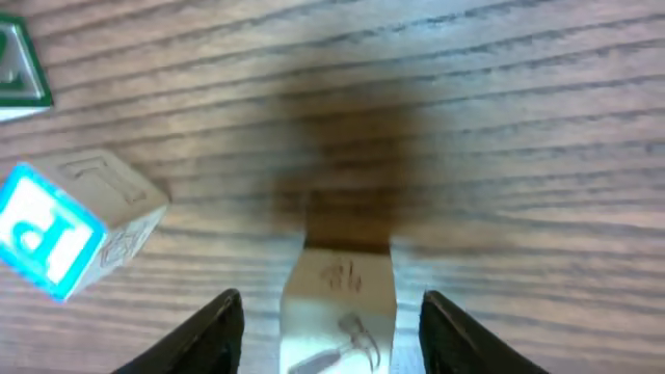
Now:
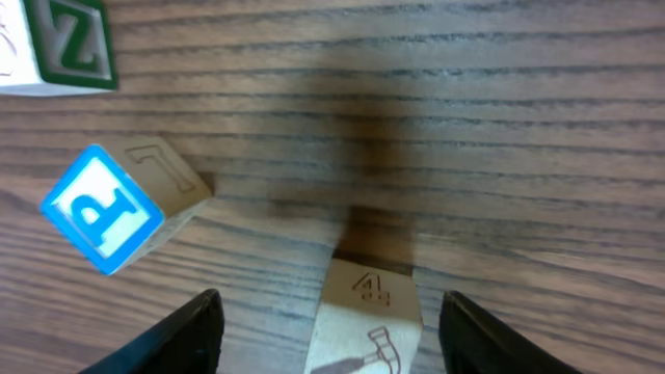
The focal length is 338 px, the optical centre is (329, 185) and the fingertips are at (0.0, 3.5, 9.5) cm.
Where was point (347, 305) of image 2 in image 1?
[314, 297]
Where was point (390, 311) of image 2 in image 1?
[360, 297]
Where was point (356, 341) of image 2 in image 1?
[328, 332]
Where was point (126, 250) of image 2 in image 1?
[75, 271]
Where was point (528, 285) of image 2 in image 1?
[516, 247]
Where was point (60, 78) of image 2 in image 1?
out of view
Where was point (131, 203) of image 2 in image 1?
[69, 220]
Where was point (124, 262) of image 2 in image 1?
[77, 283]
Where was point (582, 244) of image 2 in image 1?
[568, 194]
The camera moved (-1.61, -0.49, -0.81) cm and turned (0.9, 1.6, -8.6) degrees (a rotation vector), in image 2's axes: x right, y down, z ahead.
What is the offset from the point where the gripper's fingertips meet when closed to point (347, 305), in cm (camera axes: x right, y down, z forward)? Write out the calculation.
Match in image 1: (314, 297)
Lens distortion: small
Without the rotation = (314, 297) rotated by (-0.9, -1.6, 8.6) degrees = (287, 299)
Parallax in x = 287 - 347 = -60 px
Pixels from centre = 287 - 329 = -42 px
Depth = (focal length · move right - pixels from centre · move ahead) / parallax = (338 · (-1.61) - (-42) · (-0.81)) / (-60) = (-544.18 - 34.02) / (-60) = -578.2 / (-60) = 9.6 cm
Right of the camera = (x - centre x) · depth / focal length = (347 - 329) · 9.6 / 338 = 0.5 cm
Down from the camera = (y - centre y) · depth / focal length = (305 - 185) · 9.6 / 338 = 3.4 cm
From the fingertips = (right, down, depth) - fingertips = (0.5, 3.4, 9.6) - (0.0, 3.5, 9.5) = (0.5, -0.1, 0.1) cm
Between the fingers? yes
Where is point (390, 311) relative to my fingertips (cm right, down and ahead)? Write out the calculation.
Match in image 1: (360, 297)
Lens distortion: small
Without the rotation = (360, 297) rotated by (-0.9, -1.6, 8.6) degrees = (333, 305)
Parallax in x = 333 - 390 = -57 px
Pixels from centre = 333 - 329 = 4 px
Depth = (focal length · move right - pixels from centre · move ahead) / parallax = (338 · (-1.61) - 4 · (-0.81)) / (-57) = (-544.18 - (-3.24)) / (-57) = -540.94 / (-57) = 9.5 cm
Right of the camera = (x - centre x) · depth / focal length = (390 - 329) · 9.5 / 338 = 1.7 cm
Down from the camera = (y - centre y) · depth / focal length = (311 - 185) · 9.5 / 338 = 3.5 cm
From the fingertips = (right, down, depth) - fingertips = (1.7, 3.5, 9.5) - (0.0, 3.5, 9.5) = (1.7, 0.0, 0.0) cm
Between the fingers? yes
